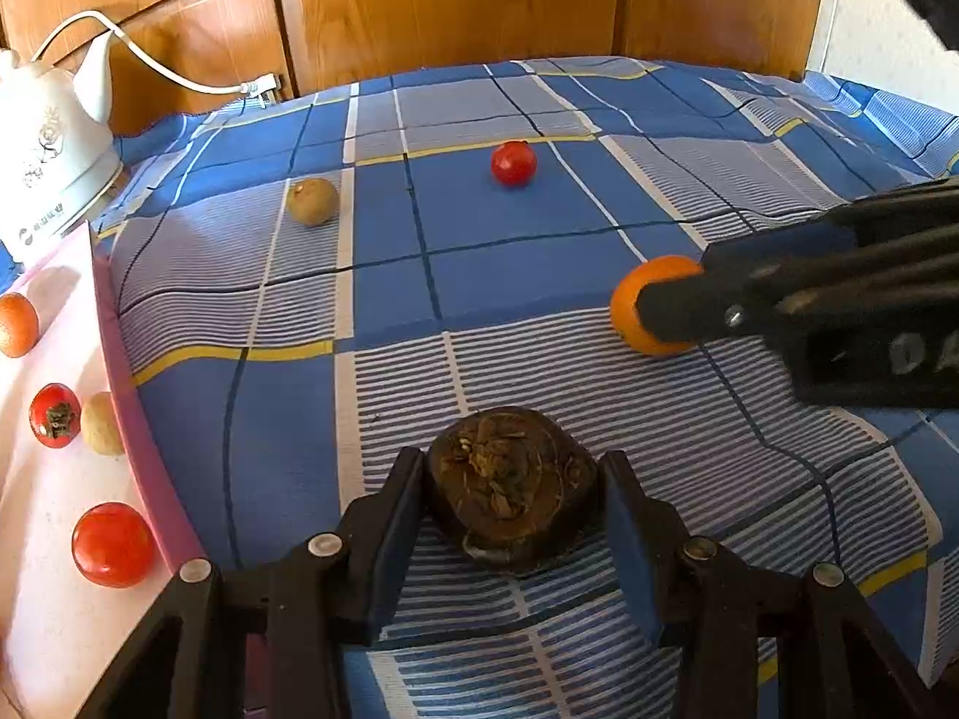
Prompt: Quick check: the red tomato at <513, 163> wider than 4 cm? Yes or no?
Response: no

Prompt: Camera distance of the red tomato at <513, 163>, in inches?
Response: around 9.0 in

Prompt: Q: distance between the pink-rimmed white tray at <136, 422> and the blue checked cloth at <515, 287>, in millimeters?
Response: around 156 mm

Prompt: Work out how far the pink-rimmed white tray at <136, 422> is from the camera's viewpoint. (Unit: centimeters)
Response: around 11.2 cm

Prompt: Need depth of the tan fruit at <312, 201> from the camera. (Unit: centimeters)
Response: around 20.0 cm

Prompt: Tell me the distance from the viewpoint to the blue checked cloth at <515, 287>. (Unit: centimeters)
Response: around 18.3 cm

